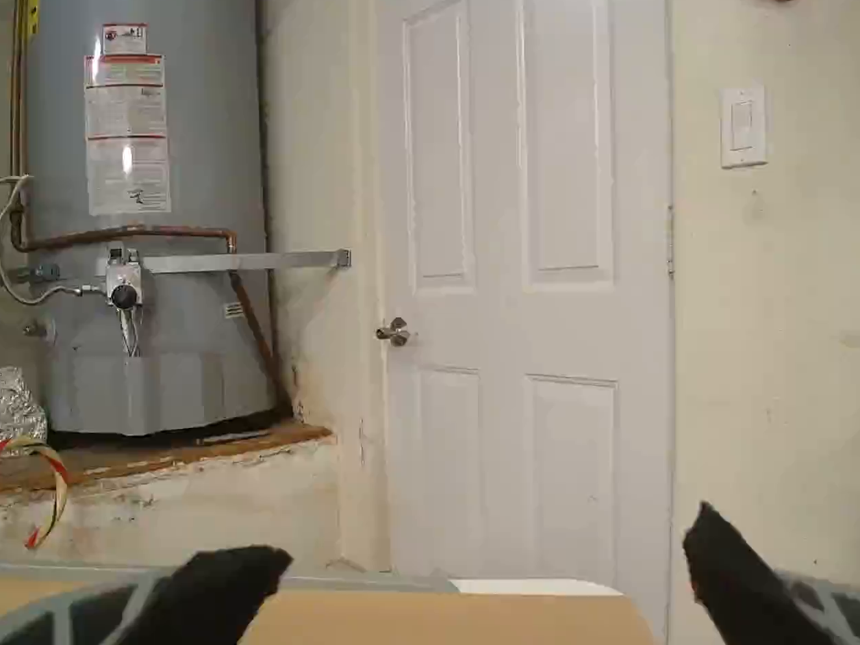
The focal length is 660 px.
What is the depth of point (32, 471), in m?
1.329
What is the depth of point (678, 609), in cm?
112.9
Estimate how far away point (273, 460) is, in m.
1.657
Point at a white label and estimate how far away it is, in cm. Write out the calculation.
Pixel: (127, 170)
Endpoints: (87, 177), (168, 175)
Size in pixels = √((168 - 87)² + (177 - 175)²) = 81 px
Actual size ≈ 19.1 cm
Distance from the camera = focal length × actual size / size in pixels = 660 × 19.1 / 81 = 155.6 cm
